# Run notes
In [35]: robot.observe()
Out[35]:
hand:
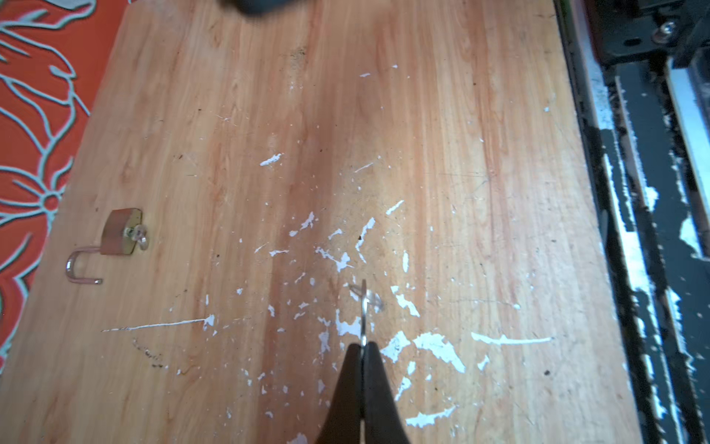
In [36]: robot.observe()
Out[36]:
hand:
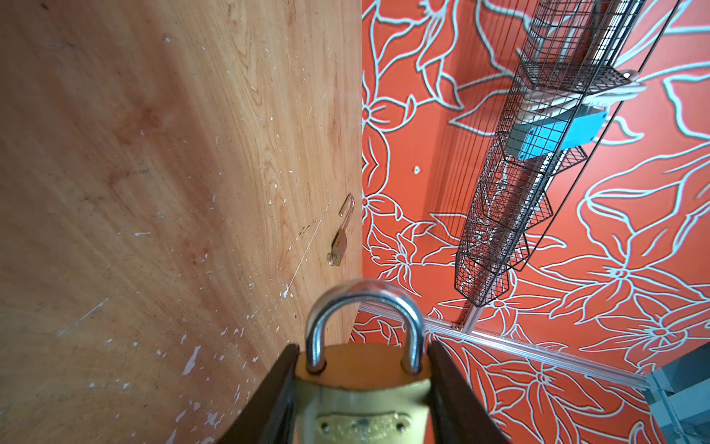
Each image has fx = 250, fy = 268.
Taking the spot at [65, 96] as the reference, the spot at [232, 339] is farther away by 0.134 meters.
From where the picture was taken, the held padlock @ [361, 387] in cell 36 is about 0.075 meters away.
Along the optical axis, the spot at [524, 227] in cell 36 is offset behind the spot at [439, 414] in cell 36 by 0.509 meters.
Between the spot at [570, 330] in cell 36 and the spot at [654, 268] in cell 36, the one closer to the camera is the spot at [654, 268] in cell 36.
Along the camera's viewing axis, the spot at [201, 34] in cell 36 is 0.159 meters out.
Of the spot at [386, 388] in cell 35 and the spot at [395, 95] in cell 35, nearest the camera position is the spot at [386, 388] in cell 35.
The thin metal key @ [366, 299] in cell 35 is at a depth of 0.215 meters.
